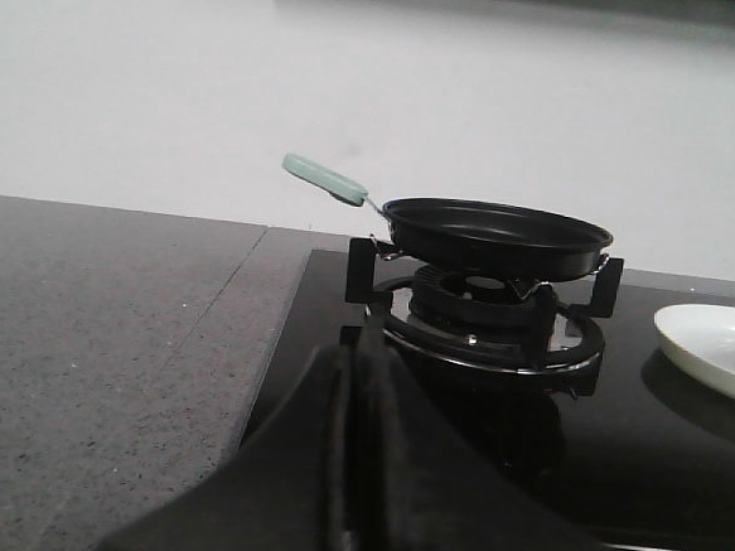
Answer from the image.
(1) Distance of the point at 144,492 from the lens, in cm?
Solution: 26.2 centimetres
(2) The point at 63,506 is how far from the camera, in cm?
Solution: 24.9 centimetres
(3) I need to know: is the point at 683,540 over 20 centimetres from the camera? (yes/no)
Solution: Yes
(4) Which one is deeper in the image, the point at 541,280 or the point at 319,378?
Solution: The point at 541,280
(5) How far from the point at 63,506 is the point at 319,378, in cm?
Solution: 20.0 centimetres
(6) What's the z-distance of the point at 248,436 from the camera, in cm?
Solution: 30.7 centimetres
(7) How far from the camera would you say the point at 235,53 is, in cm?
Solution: 68.4 centimetres
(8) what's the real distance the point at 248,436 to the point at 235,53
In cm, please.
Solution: 50.7 centimetres
